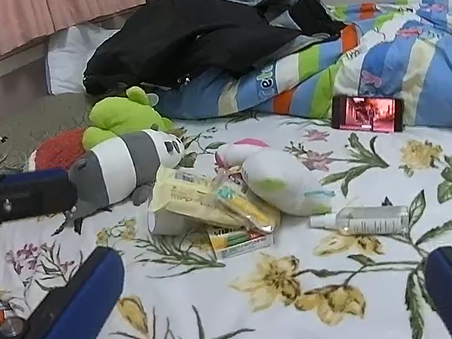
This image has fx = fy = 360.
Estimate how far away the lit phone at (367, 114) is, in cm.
80.2
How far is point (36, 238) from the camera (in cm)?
54.5
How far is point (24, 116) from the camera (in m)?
1.017
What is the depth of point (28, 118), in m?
1.003
